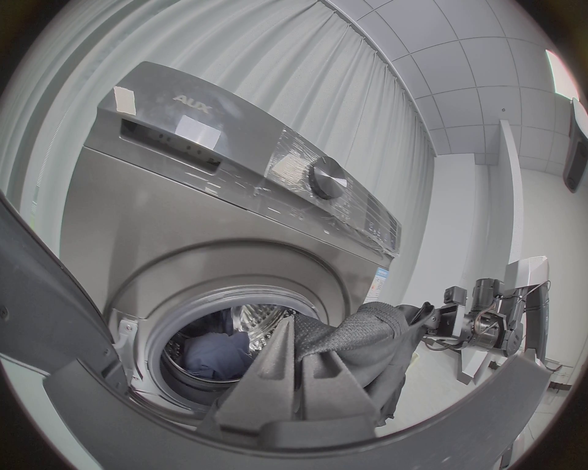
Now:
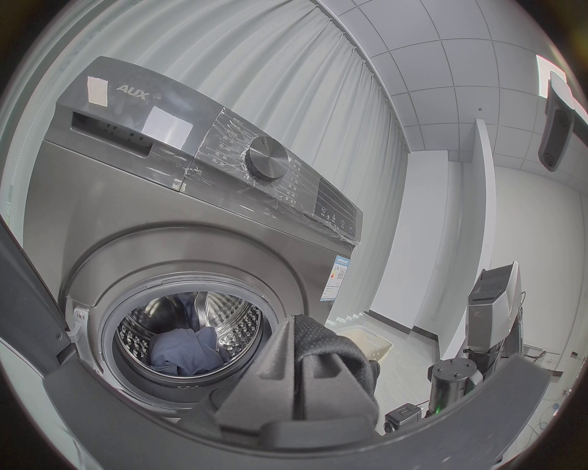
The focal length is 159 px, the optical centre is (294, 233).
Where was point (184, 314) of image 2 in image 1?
[219, 319]
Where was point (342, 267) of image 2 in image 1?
[382, 279]
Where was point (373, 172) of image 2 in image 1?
[401, 178]
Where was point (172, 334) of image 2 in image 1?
[207, 338]
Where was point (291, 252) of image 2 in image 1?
[341, 266]
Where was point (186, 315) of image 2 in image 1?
[221, 319]
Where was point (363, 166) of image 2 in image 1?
[392, 172]
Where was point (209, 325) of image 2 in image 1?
[242, 330]
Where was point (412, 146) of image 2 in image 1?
[439, 149]
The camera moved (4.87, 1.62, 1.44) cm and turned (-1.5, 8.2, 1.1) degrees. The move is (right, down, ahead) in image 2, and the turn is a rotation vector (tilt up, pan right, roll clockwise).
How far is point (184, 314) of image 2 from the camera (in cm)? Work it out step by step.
Match in image 1: (219, 319)
Lens distortion: too large to triangulate
Depth by eye ≈ 41.1 cm
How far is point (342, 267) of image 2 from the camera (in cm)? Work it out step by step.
Match in image 1: (382, 279)
Lens distortion: too large to triangulate
Depth by eye ≈ 37.0 cm
